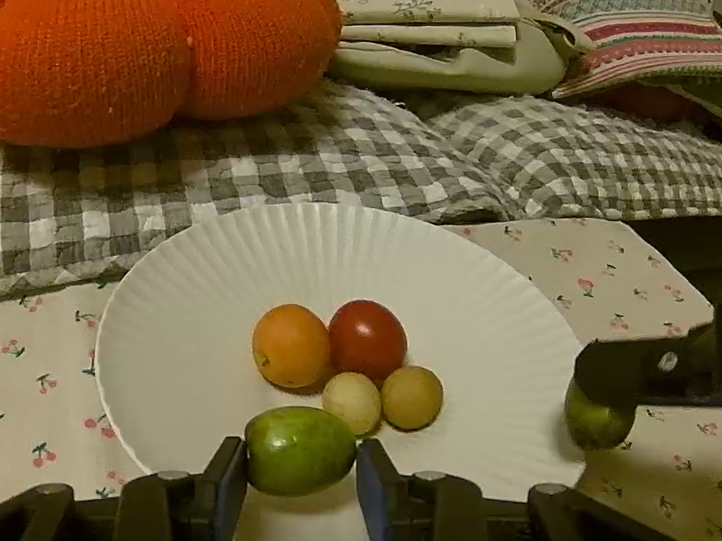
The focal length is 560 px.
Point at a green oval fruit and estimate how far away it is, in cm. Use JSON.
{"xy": [299, 450], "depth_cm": 14.4}
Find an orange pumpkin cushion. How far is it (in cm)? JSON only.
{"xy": [92, 53], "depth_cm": 24.8}
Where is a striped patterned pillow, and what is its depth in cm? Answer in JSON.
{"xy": [643, 23], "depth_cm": 47.3}
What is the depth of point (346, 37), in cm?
49.0
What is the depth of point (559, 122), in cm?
46.5
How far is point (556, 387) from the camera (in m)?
0.227
